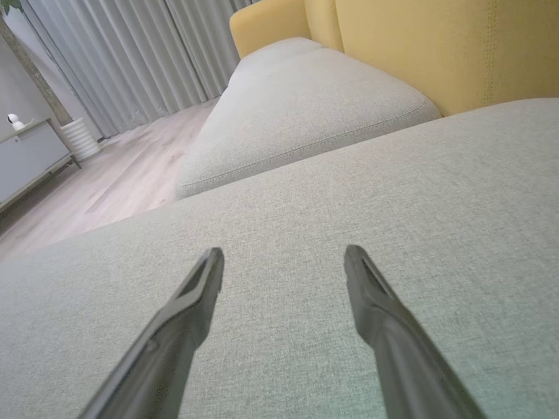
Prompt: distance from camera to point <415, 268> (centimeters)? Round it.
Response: About 20 cm

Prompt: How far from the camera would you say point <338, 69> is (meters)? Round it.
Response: About 0.87 m

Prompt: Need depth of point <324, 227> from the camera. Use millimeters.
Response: About 257 mm

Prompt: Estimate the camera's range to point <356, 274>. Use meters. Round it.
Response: About 0.09 m

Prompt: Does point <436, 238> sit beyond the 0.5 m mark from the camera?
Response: No

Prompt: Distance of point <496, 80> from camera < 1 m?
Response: Yes

